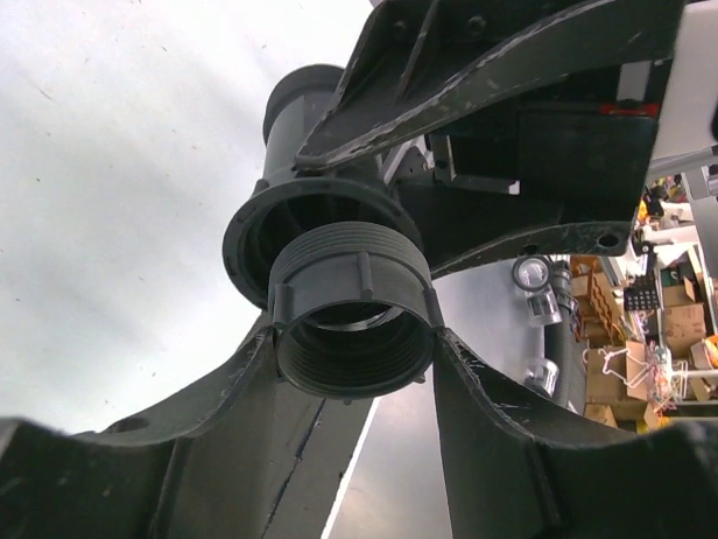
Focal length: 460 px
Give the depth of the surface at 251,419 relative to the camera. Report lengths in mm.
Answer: Estimated at 95 millimetres.
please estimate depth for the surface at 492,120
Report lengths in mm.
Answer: 195 millimetres from the camera.
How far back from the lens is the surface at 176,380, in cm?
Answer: The surface at 176,380 sits about 33.4 centimetres away.
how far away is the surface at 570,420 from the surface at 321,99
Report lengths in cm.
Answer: 16.7 centimetres
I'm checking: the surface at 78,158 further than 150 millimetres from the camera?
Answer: Yes
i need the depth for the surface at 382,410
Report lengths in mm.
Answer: The camera is 487 millimetres from the surface at 382,410.
